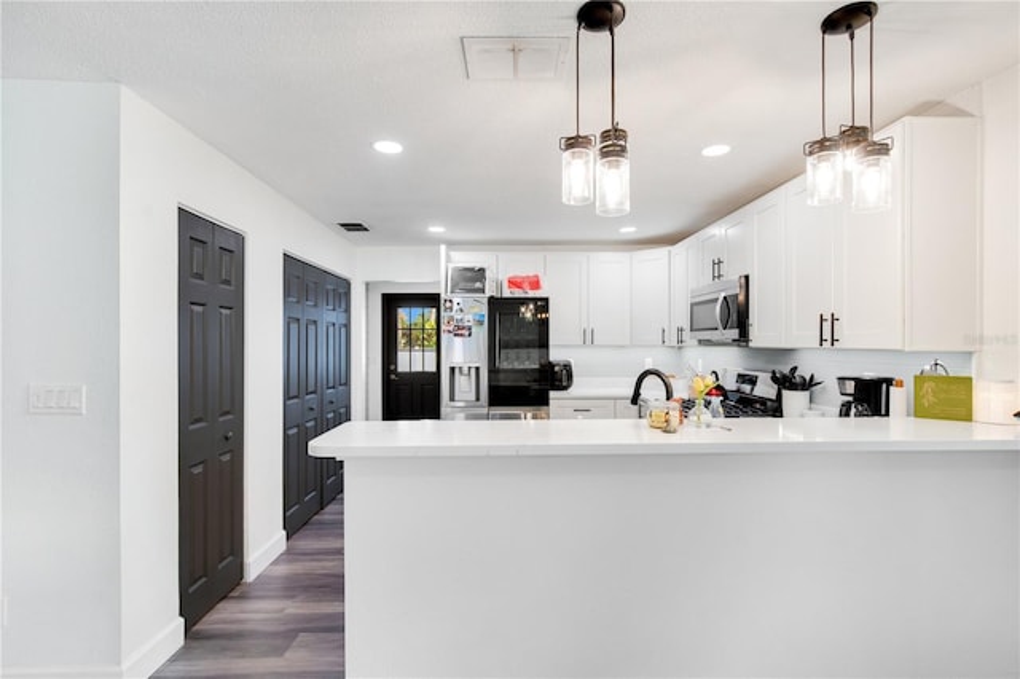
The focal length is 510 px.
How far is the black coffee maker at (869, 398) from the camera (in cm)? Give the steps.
Edge pixels: (836, 380), (894, 380)
True size ≈ 28.6 cm
Size in the image = 894 - 836 = 58 px
Distance = focal length * true size / size in the image = 510 * 28.6 / 58 = 251.5 cm
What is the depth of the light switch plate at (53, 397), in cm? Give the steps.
Edge pixels: (28, 399), (86, 400)
True size ≈ 22.4 cm
Size in the image = sqrt((86 - 28)^2 + (400 - 399)^2) = 58 px
Distance = focal length * true size / size in the image = 510 * 22.4 / 58 = 197.0 cm
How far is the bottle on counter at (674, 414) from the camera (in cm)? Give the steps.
Edge pixels: (675, 400), (671, 433)
True size ≈ 11.8 cm
Size in the image = sqrt((675 - 671)^2 + (433 - 400)^2) = 33 px
Distance = focal length * true size / size in the image = 510 * 11.8 / 33 = 182.4 cm
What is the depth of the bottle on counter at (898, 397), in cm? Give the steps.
Edge pixels: (898, 377), (898, 418)
True size ≈ 17.3 cm
Size in the image = 418 - 377 = 41 px
Distance = focal length * true size / size in the image = 510 * 17.3 / 41 = 215.2 cm
